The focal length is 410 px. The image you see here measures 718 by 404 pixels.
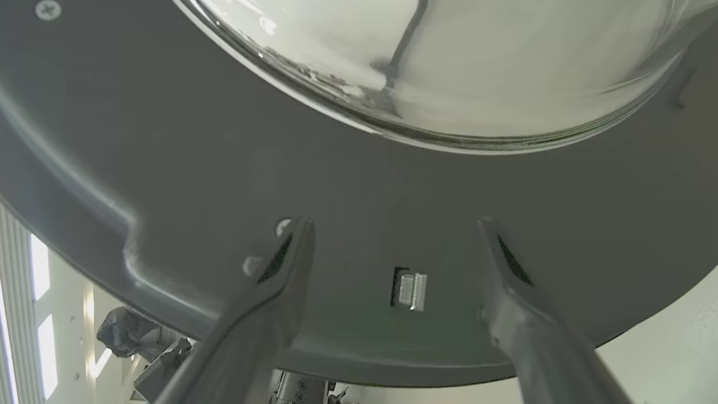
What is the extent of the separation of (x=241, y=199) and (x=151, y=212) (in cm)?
2.9

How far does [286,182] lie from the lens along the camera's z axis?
0.149 meters

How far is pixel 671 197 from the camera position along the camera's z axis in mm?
180

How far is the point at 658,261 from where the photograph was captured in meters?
0.177

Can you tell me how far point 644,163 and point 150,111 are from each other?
211mm

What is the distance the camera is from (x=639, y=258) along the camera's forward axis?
174 millimetres

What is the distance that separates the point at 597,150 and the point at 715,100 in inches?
3.38

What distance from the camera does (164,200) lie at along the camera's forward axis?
139mm

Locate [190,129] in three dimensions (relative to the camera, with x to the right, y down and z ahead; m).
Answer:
(-0.060, -0.026, 0.145)

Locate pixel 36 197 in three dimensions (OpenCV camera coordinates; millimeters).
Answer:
(-105, -1, 134)

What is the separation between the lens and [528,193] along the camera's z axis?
167 mm

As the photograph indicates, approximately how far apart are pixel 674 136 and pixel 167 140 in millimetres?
227

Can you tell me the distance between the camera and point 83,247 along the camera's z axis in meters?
0.134

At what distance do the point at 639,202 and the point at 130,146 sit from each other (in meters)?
0.210

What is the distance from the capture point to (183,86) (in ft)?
0.488

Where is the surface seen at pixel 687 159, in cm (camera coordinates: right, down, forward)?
(16.2, -2.0, 18.5)

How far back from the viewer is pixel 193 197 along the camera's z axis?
0.140 m

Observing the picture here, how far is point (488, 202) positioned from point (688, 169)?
11.0cm
